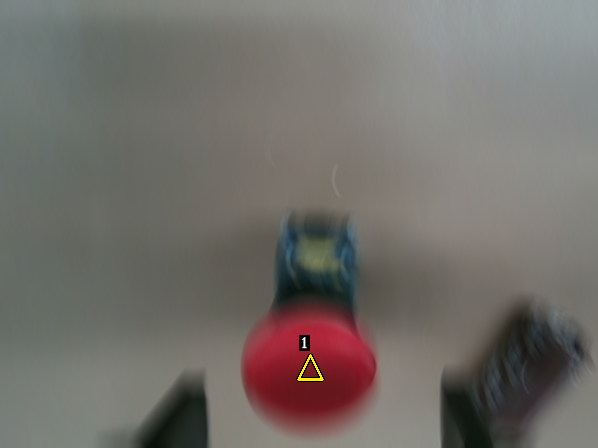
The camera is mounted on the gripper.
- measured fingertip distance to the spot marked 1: 3.4 centimetres
